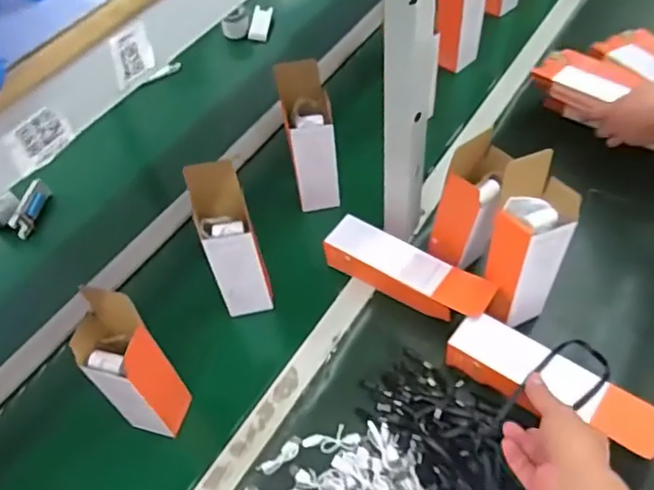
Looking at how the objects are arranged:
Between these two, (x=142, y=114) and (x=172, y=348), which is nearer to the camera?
(x=172, y=348)

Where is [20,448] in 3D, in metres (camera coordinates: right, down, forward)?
(-0.409, 0.271, 0.765)

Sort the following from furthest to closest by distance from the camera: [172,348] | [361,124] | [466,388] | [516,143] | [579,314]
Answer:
[361,124] > [516,143] > [172,348] > [579,314] > [466,388]

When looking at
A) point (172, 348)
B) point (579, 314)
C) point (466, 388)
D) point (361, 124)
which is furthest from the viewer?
point (361, 124)

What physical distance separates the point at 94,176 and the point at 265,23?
0.491m

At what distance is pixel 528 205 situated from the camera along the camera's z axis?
675 mm

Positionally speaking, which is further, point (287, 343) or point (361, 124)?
point (361, 124)

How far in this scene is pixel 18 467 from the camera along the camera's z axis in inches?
29.80

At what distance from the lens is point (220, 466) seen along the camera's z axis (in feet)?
2.299

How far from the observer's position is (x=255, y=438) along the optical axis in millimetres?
722

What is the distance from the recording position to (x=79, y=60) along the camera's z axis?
324 mm

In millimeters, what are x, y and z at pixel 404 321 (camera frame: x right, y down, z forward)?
(109, 107, 803)

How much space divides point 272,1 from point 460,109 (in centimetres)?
47.9

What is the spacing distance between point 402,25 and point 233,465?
0.543 meters

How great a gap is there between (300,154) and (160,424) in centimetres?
41.3

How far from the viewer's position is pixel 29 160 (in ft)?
1.058

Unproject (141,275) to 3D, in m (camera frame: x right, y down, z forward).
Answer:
(-0.294, 0.048, 0.910)

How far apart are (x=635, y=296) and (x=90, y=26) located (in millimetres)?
742

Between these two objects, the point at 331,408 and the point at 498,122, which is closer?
the point at 331,408

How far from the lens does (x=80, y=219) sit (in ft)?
3.511

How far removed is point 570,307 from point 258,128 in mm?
605

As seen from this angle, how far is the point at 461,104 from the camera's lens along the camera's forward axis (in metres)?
1.183

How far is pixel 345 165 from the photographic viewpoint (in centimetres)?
119.5
